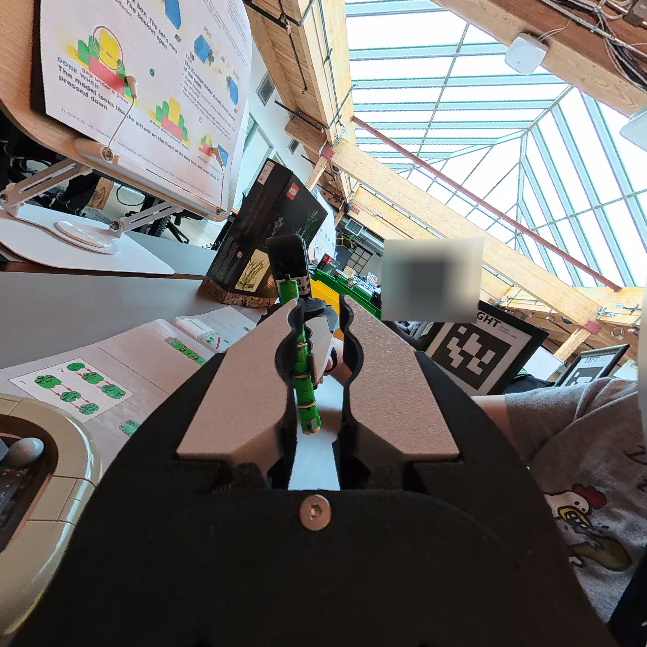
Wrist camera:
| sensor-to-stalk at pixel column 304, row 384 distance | 9.1 inches |
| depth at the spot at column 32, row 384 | 7.1 inches |
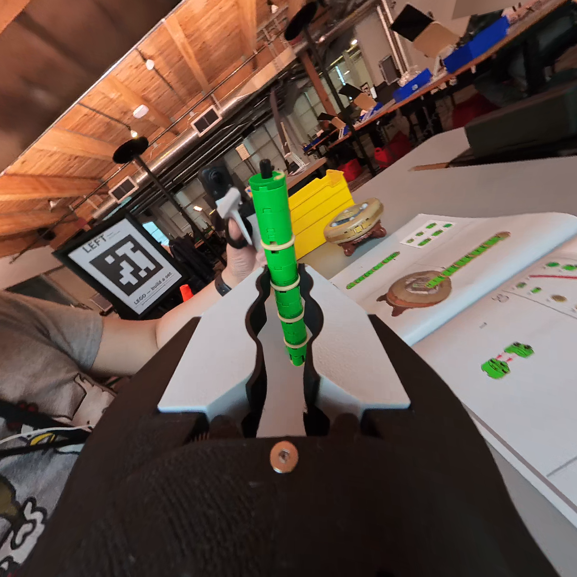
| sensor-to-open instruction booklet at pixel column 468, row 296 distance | 7.7 inches |
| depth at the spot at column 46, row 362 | 12.9 inches |
